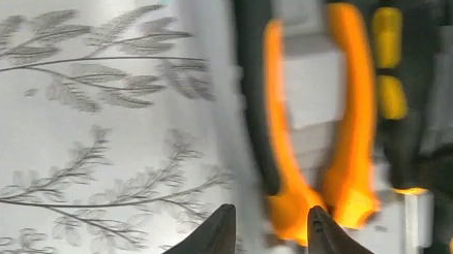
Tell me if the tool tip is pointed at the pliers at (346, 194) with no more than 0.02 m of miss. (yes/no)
No.
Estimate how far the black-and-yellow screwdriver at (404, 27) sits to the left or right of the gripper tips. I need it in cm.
5.2 cm right or so.
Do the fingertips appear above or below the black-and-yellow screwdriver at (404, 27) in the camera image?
The fingertips appear below the black-and-yellow screwdriver at (404, 27) in the camera image.
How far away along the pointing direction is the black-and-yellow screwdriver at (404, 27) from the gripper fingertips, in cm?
5.7 cm.
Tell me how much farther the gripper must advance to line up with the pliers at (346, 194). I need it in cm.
Roughly 1.4 cm ahead of the tips.
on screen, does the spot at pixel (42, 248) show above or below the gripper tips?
In the shot, the spot at pixel (42, 248) is below the gripper tips.
